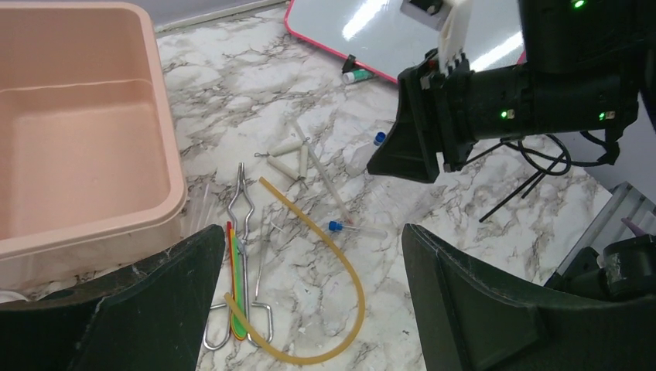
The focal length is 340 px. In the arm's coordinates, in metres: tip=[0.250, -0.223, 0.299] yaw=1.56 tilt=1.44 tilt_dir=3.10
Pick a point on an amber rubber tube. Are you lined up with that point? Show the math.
Amber rubber tube: pixel (285, 355)
Going straight down, the gripper lands at: (268, 336)
Error right in the image ≈ 0.021 m
Error up in the image ≈ -0.021 m
Image right, in the arm's axes = (cos(yaw), sin(yaw)) = (cos(1.56), sin(1.56)) = (0.011, 1.000)
Image up, in the arm's axes = (-sin(yaw), cos(yaw)) = (-1.000, 0.011)
Move = error right × image right + error up × image up = 0.021 × (0.011, 1.000) + (-0.021) × (-1.000, 0.011) = (0.021, 0.021) m
New position = tip + move = (0.250, -0.223) + (0.021, 0.021) = (0.271, -0.202) m
Distance to move = √(0.021² + 0.021²) = 0.030 m
Lined up (within 0.02 m)? 0.030 ≥ 0.02, so no
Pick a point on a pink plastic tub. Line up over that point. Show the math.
Pink plastic tub: pixel (94, 189)
Going straight down, the gripper lands at: (268, 336)
Error right in the image ≈ -0.232 m
Error up in the image ≈ 0.163 m
Image right, in the arm's axes = (cos(yaw), sin(yaw)) = (cos(1.56), sin(1.56)) = (0.011, 1.000)
Image up, in the arm's axes = (-sin(yaw), cos(yaw)) = (-1.000, 0.011)
Move = error right × image right + error up × image up = -0.232 × (0.011, 1.000) + 0.163 × (-1.000, 0.011) = (-0.166, -0.230) m
New position = tip + move = (0.250, -0.223) + (-0.166, -0.230) = (0.084, -0.453) m
Distance to move = √((-0.166)² + (-0.230)²) = 0.284 m
Lined up before the move (within 0.02 m)? 0.284 ≥ 0.02, so no
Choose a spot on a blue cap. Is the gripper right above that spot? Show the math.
Blue cap: pixel (336, 226)
Going straight down, the gripper lands at: (268, 336)
Error right in the image ≈ 0.079 m
Error up in the image ≈ 0.143 m
Image right, in the arm's axes = (cos(yaw), sin(yaw)) = (cos(1.56), sin(1.56)) = (0.011, 1.000)
Image up, in the arm's axes = (-sin(yaw), cos(yaw)) = (-1.000, 0.011)
Move = error right × image right + error up × image up = 0.079 × (0.011, 1.000) + 0.143 × (-1.000, 0.011) = (-0.142, 0.081) m
New position = tip + move = (0.250, -0.223) + (-0.142, 0.081) = (0.108, -0.142) m
Distance to move = √((-0.142)² + 0.081²) = 0.163 m
Lined up (within 0.02 m)? 0.163 ≥ 0.02, so no
